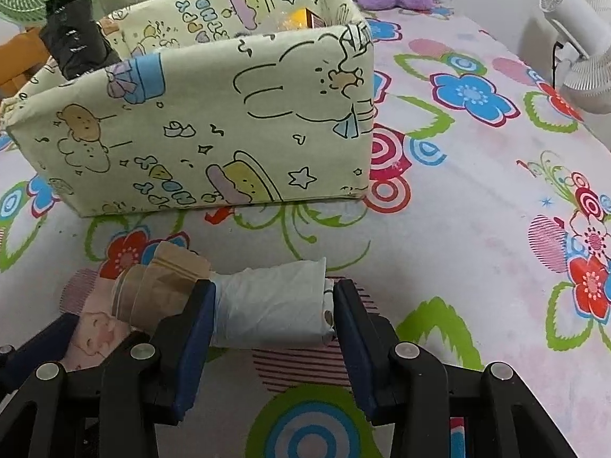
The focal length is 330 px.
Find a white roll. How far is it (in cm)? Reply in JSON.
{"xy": [280, 306], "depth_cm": 10.7}
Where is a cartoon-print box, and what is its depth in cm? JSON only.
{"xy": [207, 116], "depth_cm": 13.7}
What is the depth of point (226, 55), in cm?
11.2
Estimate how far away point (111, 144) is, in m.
0.15
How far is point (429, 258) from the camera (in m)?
0.15
